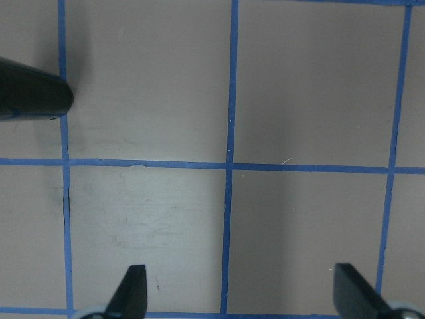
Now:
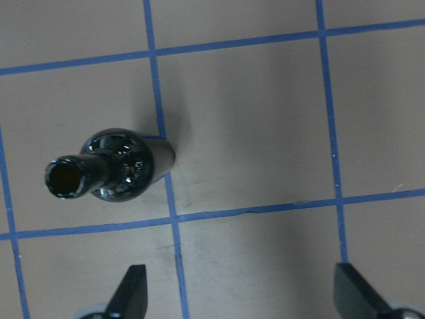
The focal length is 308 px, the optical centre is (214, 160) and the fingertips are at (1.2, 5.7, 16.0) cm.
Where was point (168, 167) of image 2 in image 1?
[64, 107]
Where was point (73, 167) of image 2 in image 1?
out of view
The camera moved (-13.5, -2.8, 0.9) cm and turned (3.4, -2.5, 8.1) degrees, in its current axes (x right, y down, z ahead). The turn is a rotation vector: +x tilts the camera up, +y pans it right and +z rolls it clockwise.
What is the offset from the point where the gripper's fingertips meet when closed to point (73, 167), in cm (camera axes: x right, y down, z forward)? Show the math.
Same point in image 1: out of view, so can't triangulate
Depth by eye ~ 19.8 cm
Right of the camera = (x - centre x) * depth / focal length = (73 - 214) * 19.8 / 308 = -9.1 cm
Down from the camera = (y - centre y) * depth / focal length = (167 - 160) * 19.8 / 308 = 0.4 cm
Offset = (right, down, depth) - fingertips = (-9.1, 0.4, 19.8) - (1.2, 5.7, 16.0) = (-10.3, -5.3, 3.8) cm
If I closed now, would that point be between the fingertips? no
